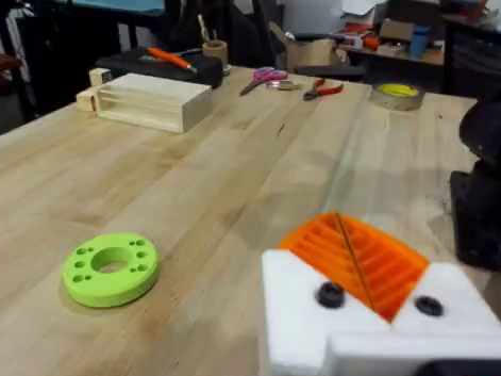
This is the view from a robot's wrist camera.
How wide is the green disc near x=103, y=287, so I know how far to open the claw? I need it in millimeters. That'd be about 84 mm.
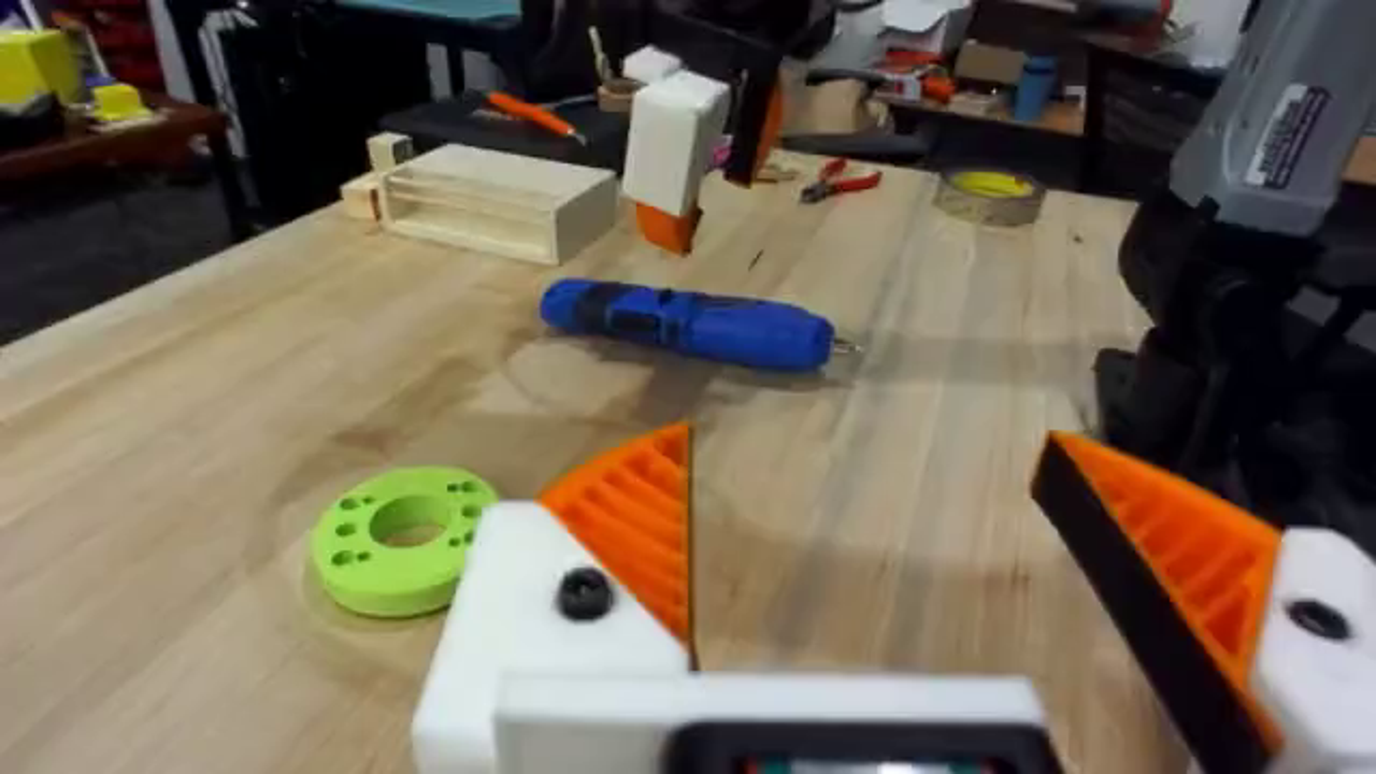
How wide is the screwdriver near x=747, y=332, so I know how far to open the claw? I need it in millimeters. That'd be about 42 mm.
